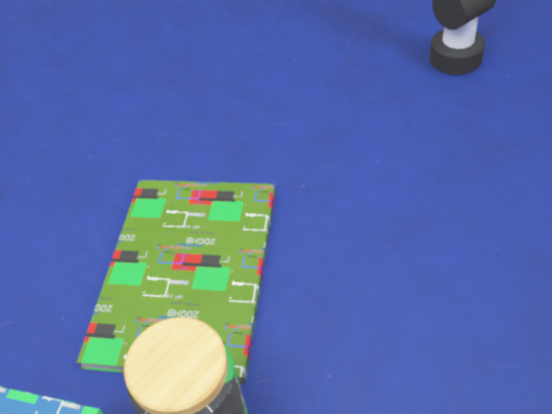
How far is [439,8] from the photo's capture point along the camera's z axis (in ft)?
2.714

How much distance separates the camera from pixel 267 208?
73.4cm

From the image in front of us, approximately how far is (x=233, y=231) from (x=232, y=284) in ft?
0.232

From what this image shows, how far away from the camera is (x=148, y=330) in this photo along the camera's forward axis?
1.608 ft

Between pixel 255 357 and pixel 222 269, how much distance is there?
103mm

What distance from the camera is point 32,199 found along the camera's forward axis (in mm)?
795

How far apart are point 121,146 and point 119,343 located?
0.303 meters

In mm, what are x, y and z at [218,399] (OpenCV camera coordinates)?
(-41, 140, 469)

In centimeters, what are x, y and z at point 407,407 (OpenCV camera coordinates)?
(11.8, 17.9, 58.7)

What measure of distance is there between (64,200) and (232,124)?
0.236m

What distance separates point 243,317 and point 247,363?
46mm

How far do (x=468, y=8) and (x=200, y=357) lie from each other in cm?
55.9

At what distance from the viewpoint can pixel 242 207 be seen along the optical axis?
0.738 metres

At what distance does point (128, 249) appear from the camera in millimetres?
712

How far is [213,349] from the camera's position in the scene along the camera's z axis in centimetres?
47.5

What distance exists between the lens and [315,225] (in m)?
0.731

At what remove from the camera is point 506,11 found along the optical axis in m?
0.959

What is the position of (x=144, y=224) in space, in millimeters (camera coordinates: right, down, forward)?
(-150, 20, 734)

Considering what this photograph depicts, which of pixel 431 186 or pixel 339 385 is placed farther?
pixel 431 186
